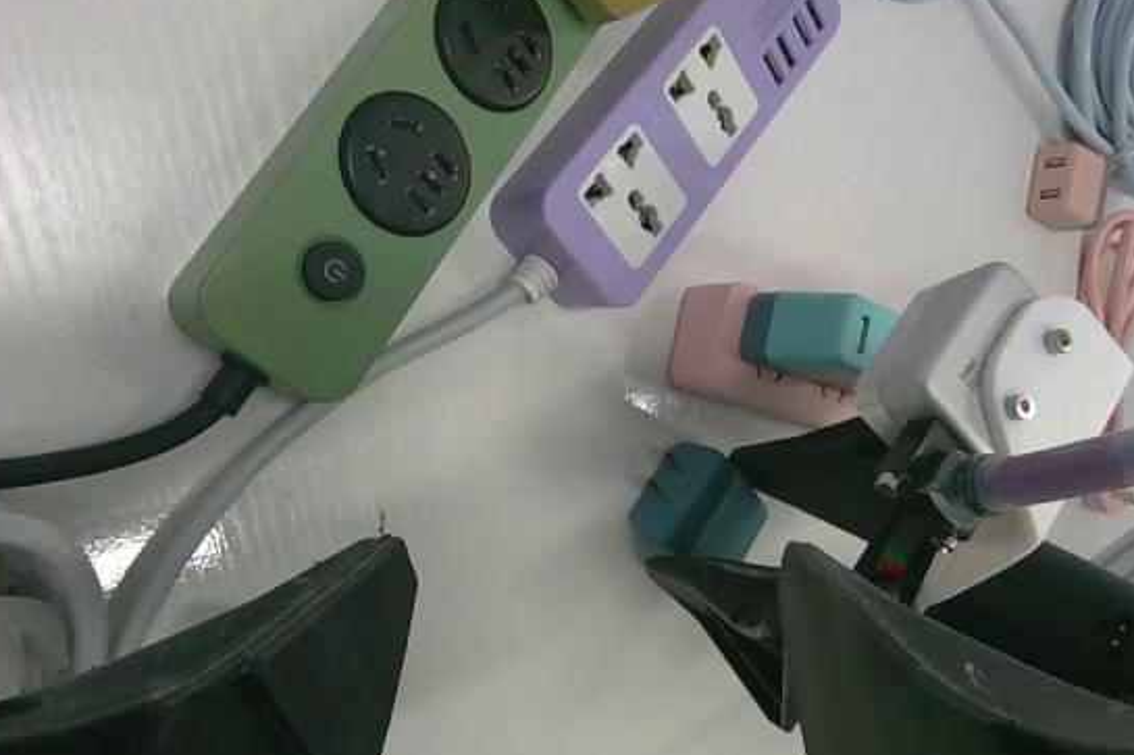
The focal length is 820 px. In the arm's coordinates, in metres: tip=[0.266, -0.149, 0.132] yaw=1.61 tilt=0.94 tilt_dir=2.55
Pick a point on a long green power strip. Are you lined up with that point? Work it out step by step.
Long green power strip: pixel (308, 275)
Where the gripper would land if lowered straight down: (346, 456)
Error right in the image ≈ -0.018 m
Error up in the image ≈ 0.052 m
Image right, in the arm's axes = (cos(yaw), sin(yaw)) = (cos(1.61), sin(1.61)) = (-0.039, 0.999)
Image up, in the arm's axes = (-sin(yaw), cos(yaw)) = (-0.999, -0.039)
Move = error right × image right + error up × image up = -0.018 × (-0.039, 0.999) + 0.052 × (-0.999, -0.039) = (-0.051, -0.020) m
New position = tip + move = (0.266, -0.149) + (-0.051, -0.020) = (0.215, -0.169) m
Distance to move = √((-0.051)² + (-0.020)²) = 0.055 m
Lined up (within 0.02 m)? 0.055 ≥ 0.02, so no
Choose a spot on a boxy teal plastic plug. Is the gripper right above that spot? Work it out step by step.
Boxy teal plastic plug: pixel (818, 337)
Where the gripper would land if lowered straight down: (346, 456)
Error right in the image ≈ 0.141 m
Error up in the image ≈ 0.035 m
Image right, in the arm's axes = (cos(yaw), sin(yaw)) = (cos(1.61), sin(1.61)) = (-0.039, 0.999)
Image up, in the arm's axes = (-sin(yaw), cos(yaw)) = (-0.999, -0.039)
Move = error right × image right + error up × image up = 0.141 × (-0.039, 0.999) + 0.035 × (-0.999, -0.039) = (-0.040, 0.139) m
New position = tip + move = (0.266, -0.149) + (-0.040, 0.139) = (0.226, -0.010) m
Distance to move = √((-0.040)² + 0.139²) = 0.145 m
Lined up (within 0.02 m)? 0.145 ≥ 0.02, so no
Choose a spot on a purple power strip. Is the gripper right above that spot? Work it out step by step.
Purple power strip: pixel (770, 5)
Where the gripper would land if lowered straight down: (346, 456)
Error right in the image ≈ 0.146 m
Error up in the image ≈ 0.150 m
Image right, in the arm's axes = (cos(yaw), sin(yaw)) = (cos(1.61), sin(1.61)) = (-0.039, 0.999)
Image up, in the arm's axes = (-sin(yaw), cos(yaw)) = (-0.999, -0.039)
Move = error right × image right + error up × image up = 0.146 × (-0.039, 0.999) + 0.150 × (-0.999, -0.039) = (-0.156, 0.140) m
New position = tip + move = (0.266, -0.149) + (-0.156, 0.140) = (0.110, -0.009) m
Distance to move = √((-0.156)² + 0.140²) = 0.210 m
Lined up (within 0.02 m)? 0.210 ≥ 0.02, so no
